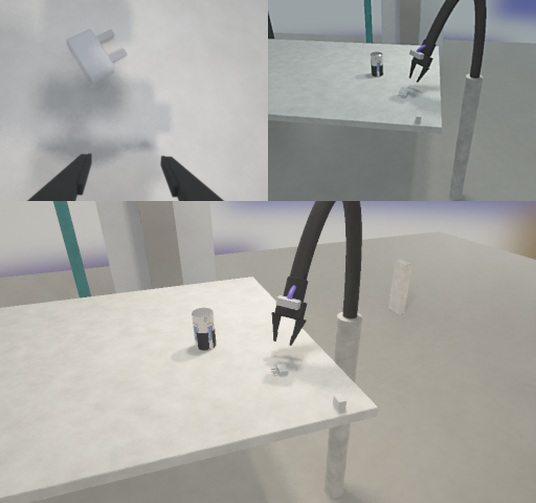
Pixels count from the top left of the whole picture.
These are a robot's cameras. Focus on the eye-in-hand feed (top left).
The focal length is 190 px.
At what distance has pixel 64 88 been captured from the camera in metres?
0.163

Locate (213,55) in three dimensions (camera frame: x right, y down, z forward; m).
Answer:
(0.081, -0.046, 0.199)

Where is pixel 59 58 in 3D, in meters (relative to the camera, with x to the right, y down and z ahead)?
(-0.068, -0.038, 0.169)

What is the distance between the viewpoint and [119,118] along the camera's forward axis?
0.166 metres

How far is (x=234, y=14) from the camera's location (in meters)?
0.217

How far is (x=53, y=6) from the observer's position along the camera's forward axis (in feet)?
0.590

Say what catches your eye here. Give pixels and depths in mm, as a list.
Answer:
- charger (94, 54): 159 mm

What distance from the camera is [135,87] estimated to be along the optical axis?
0.176m

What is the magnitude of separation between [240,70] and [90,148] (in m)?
0.169

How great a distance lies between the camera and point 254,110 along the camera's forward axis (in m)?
0.193

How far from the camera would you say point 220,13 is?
214 millimetres

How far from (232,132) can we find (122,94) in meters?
0.111

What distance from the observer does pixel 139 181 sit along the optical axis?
0.156 m

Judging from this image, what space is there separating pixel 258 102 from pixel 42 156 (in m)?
0.210
